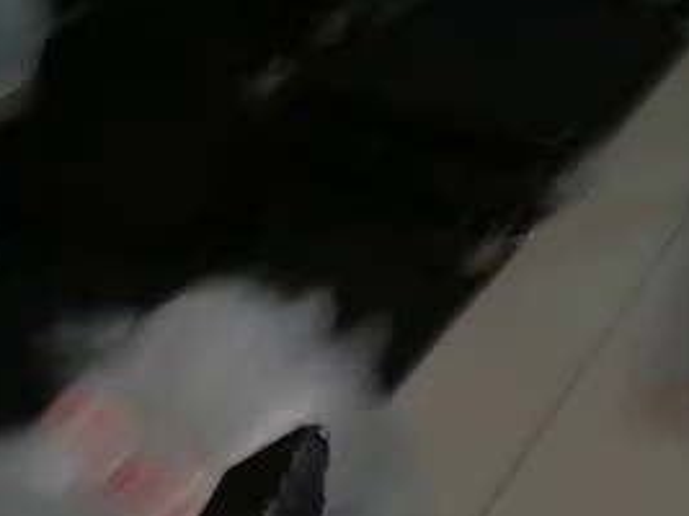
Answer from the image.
> Next: the spot at pixel (x=282, y=463) or the spot at pixel (x=29, y=504), which is closer to the camera?
a. the spot at pixel (x=29, y=504)
b. the spot at pixel (x=282, y=463)
b. the spot at pixel (x=282, y=463)
> depth from camera for the spot at pixel (x=132, y=349)
a. 976 mm
b. 1615 mm
c. 2673 mm
a. 976 mm
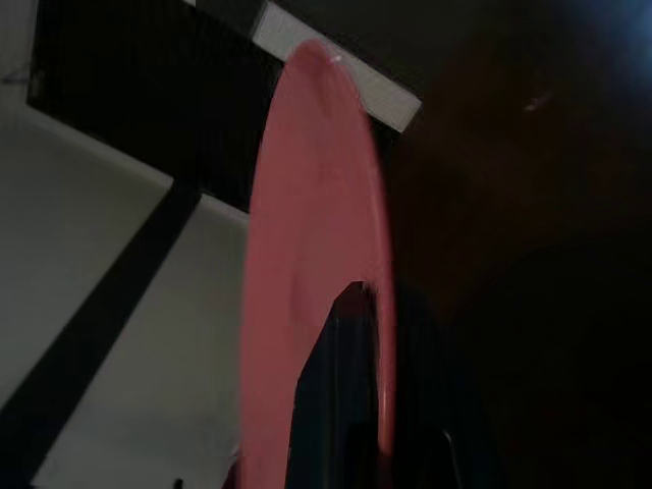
> Next: the spot at pixel (x=450, y=400) or the spot at pixel (x=293, y=276), which is closer to the camera?
a. the spot at pixel (x=450, y=400)
b. the spot at pixel (x=293, y=276)
a. the spot at pixel (x=450, y=400)
> depth from camera for the spot at pixel (x=279, y=256)
a. 110 mm
b. 60 mm
c. 204 mm
c. 204 mm
